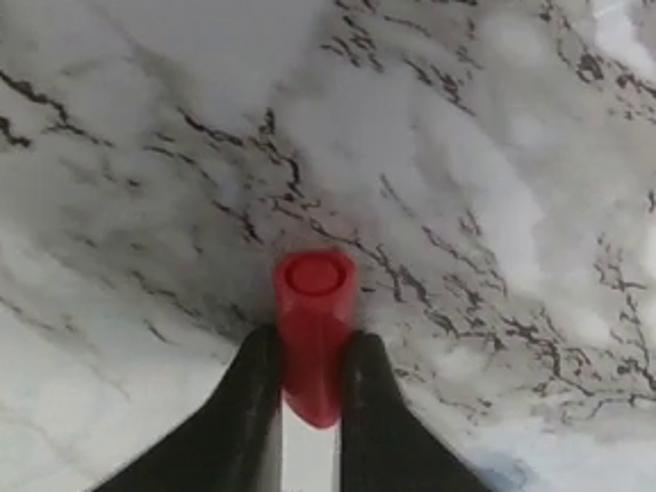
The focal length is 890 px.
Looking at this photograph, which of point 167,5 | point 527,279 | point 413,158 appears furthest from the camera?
point 527,279

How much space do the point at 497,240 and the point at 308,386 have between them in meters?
0.039

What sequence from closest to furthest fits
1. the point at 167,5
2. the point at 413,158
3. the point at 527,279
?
the point at 167,5 < the point at 413,158 < the point at 527,279

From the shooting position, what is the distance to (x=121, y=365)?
150 mm

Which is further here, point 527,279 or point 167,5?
point 527,279

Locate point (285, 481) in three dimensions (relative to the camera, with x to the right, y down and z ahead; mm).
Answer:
(-8, 48, 182)

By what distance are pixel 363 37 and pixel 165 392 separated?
0.248 feet

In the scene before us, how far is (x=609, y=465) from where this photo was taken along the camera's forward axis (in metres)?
0.196

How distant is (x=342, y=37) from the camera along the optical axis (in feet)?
0.365

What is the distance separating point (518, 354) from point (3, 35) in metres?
0.102

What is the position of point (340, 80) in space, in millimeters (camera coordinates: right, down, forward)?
(2, -21, 116)

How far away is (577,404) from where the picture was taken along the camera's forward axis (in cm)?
17.6

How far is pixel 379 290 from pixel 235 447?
54 millimetres

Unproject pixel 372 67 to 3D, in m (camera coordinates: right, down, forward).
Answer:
(0.006, -0.023, 0.115)

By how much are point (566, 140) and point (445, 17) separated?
29 millimetres

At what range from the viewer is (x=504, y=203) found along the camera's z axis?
135 mm

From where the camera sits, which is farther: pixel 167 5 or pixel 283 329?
pixel 283 329

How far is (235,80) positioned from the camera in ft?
0.374

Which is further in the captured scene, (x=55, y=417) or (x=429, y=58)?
(x=55, y=417)

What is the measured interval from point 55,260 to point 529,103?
7.1 centimetres

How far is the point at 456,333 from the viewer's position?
0.156 meters

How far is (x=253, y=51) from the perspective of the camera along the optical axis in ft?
0.364

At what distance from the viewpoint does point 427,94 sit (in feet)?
0.391
